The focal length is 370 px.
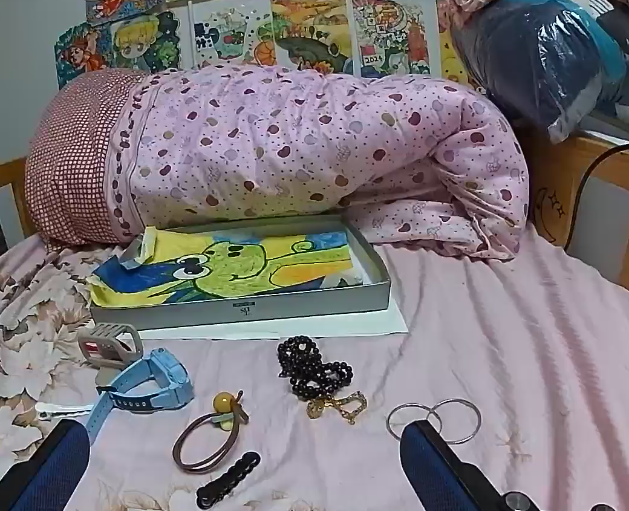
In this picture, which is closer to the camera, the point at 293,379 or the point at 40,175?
the point at 293,379

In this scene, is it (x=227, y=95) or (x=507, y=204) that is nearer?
(x=507, y=204)

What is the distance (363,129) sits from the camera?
50.0cm

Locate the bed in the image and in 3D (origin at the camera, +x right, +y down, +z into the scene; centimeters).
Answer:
[554, 331], at (25.3, 6.4, 32.3)

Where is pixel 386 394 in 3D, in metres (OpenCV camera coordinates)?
(0.062, 0.111, 0.287)

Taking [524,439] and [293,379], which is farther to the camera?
[293,379]

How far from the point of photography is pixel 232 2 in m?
1.04

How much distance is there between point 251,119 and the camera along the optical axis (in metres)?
0.55

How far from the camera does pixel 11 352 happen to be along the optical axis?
12.58 inches

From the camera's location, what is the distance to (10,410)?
231 mm

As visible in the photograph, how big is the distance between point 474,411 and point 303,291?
0.688ft

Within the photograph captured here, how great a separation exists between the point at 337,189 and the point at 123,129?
1.274 feet

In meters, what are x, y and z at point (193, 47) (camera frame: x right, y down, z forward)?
(-0.370, -0.734, 1.091)

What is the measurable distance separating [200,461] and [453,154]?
512 mm

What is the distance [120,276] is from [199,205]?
16.6cm

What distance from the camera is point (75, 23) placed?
3.218 ft

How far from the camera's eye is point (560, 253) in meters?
0.48

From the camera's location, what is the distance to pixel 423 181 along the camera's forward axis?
59.6cm
